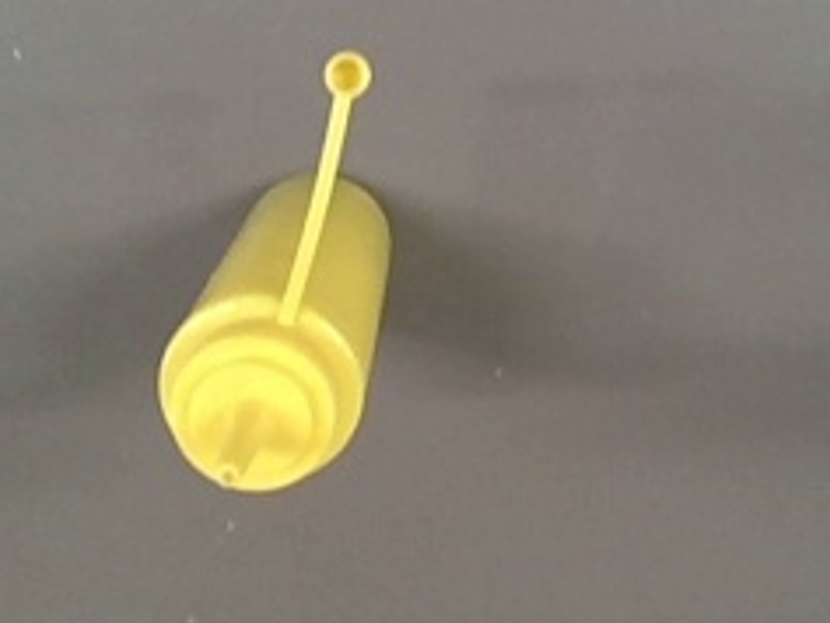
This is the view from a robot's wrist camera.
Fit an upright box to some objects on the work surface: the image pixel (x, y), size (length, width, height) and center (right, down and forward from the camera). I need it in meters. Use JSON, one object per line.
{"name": "yellow squeeze bottle", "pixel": [264, 383], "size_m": [0.087, 0.044, 0.165], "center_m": [-0.021, -0.023, 0.362]}

